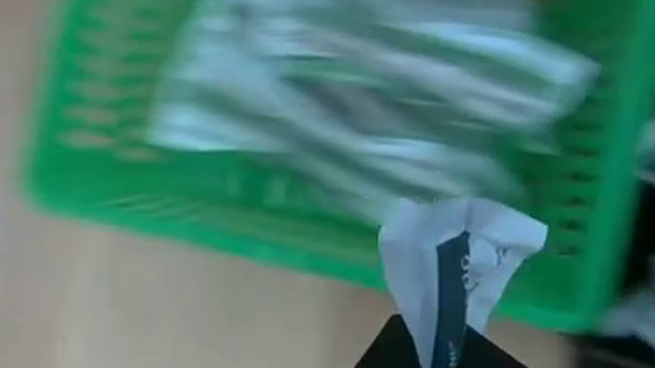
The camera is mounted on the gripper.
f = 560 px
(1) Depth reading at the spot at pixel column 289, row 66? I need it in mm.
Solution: About 153 millimeters
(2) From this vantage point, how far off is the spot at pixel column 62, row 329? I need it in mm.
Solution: About 196 millimeters
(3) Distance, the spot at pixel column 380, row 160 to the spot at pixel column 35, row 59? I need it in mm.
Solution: About 134 millimeters
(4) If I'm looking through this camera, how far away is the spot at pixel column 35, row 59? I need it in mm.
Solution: About 207 millimeters
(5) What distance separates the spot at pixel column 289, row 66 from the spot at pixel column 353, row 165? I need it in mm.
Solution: About 31 millimeters
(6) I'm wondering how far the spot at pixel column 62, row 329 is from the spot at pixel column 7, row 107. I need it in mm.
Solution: About 80 millimeters
